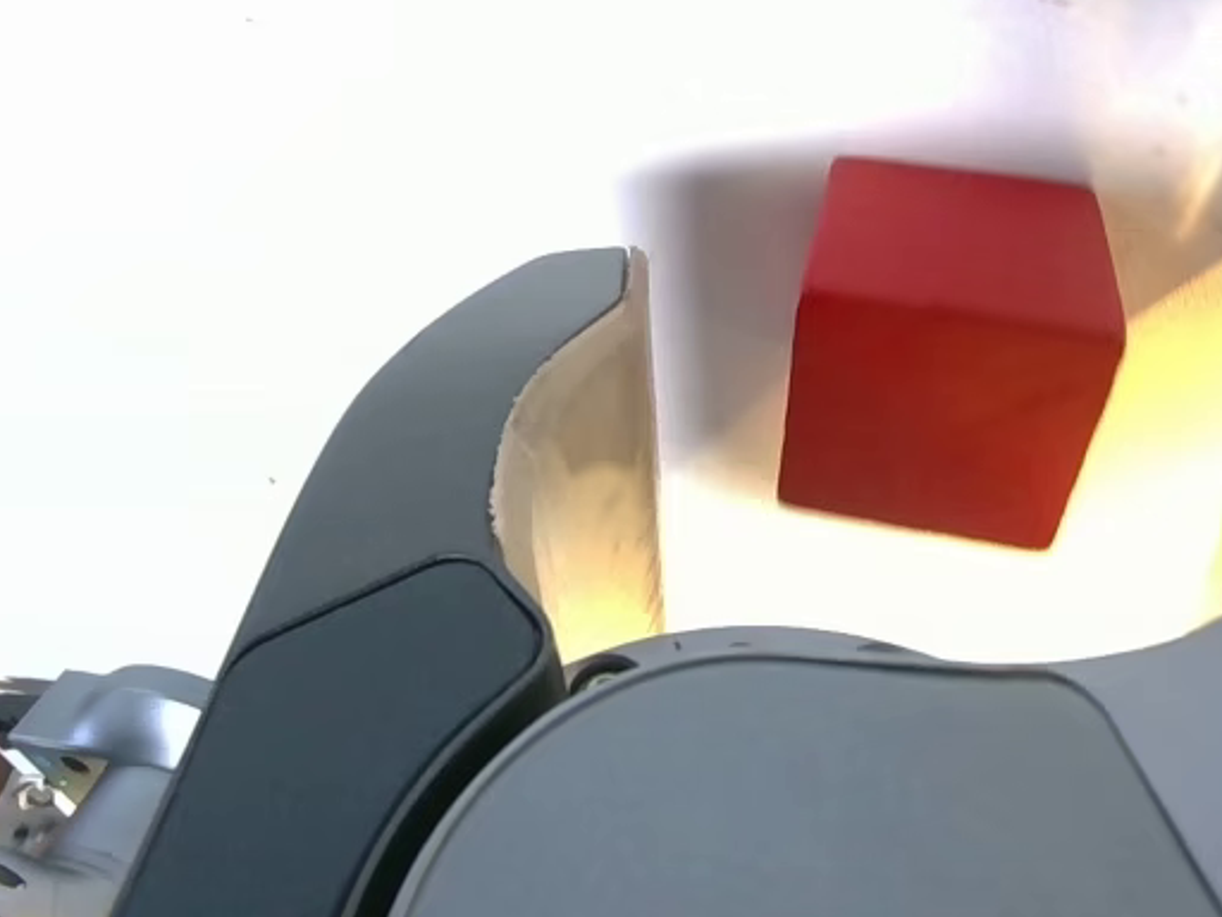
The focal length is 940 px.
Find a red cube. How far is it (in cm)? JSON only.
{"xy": [963, 316], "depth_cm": 11.1}
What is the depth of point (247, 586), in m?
0.281
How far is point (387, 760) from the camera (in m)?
0.062
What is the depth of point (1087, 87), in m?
0.131
